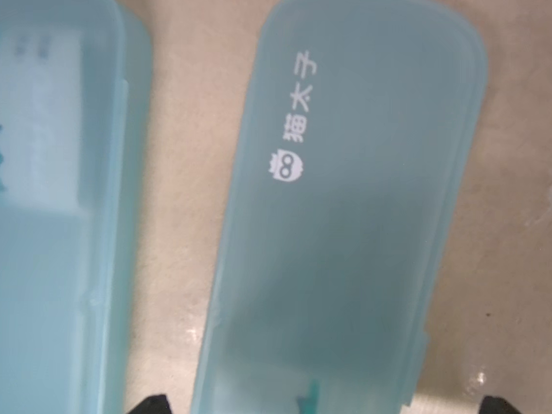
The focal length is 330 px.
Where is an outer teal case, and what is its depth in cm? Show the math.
Location: (369, 61)
Endpoints: (220, 243), (430, 291)
Size in the image = √((430 - 220)² + (291 - 243)²) = 215 px
True size ≈ 8.4 cm
Distance = focal length × true size / size in the image = 330 × 8.4 / 215 = 12.9 cm
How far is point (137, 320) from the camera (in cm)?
14.4
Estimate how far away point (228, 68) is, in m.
0.128
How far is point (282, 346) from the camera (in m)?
0.129
